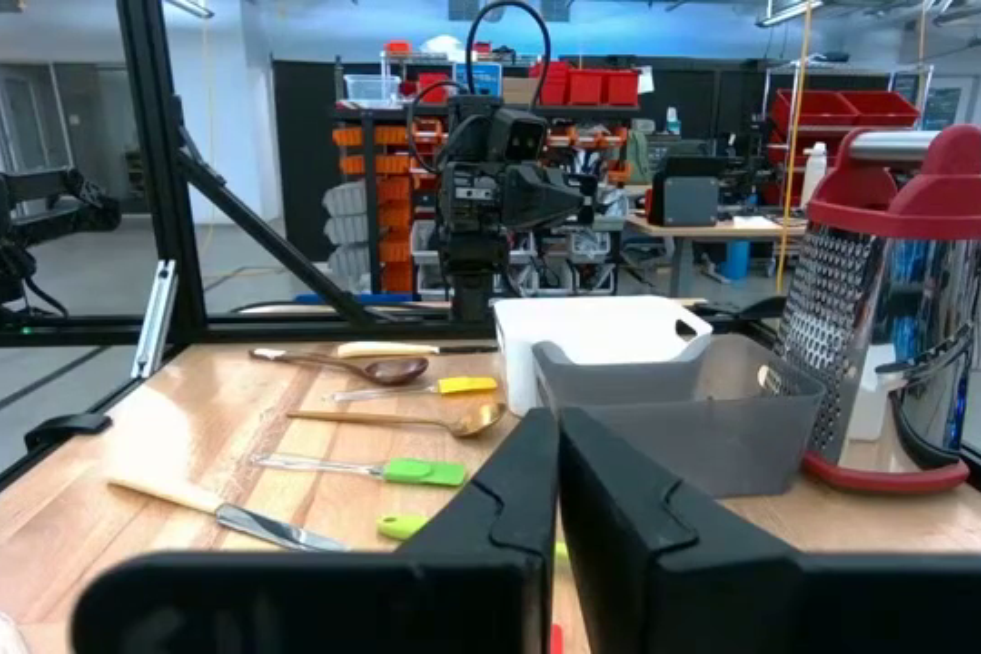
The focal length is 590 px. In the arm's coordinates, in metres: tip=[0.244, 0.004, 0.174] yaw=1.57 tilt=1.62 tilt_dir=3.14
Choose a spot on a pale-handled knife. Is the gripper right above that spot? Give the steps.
Pale-handled knife: at (175, 491)
Where the gripper would land: below the image
Offset right in the image ≈ -0.213 m
Offset up in the image ≈ 0.225 m
Image right, in the arm's axes = (cos(yaw), sin(yaw)) = (cos(1.57), sin(1.57)) = (0.001, 1.000)
Image up, in the arm's axes = (-sin(yaw), cos(yaw)) = (-1.000, 0.001)
Move = offset right × image right + offset up × image up = -0.213 × (0.001, 1.000) + 0.225 × (-1.000, 0.001) = (-0.225, -0.213) m
Target = tip + move = (0.244, 0.004) + (-0.225, -0.213) = (0.019, -0.209) m
Distance to move = √((-0.225)² + (-0.213)²) = 0.310 m
Lined up (within 0.02 m)? 0.310 ≥ 0.02, so no
